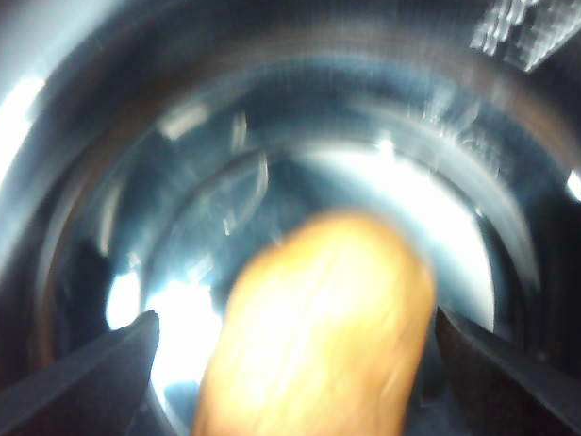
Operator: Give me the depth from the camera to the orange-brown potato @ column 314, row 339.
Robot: 8.3 centimeters
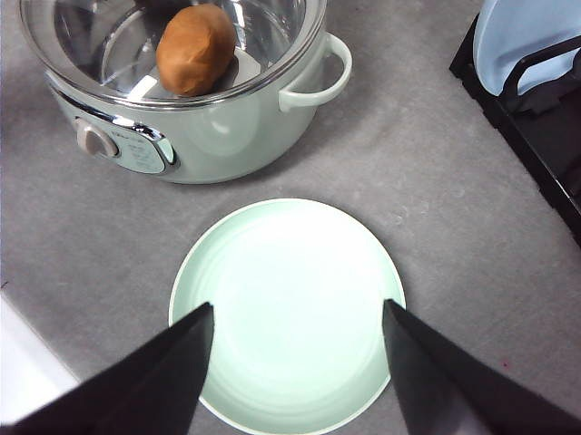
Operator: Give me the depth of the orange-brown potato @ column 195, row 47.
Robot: 35.5 centimeters
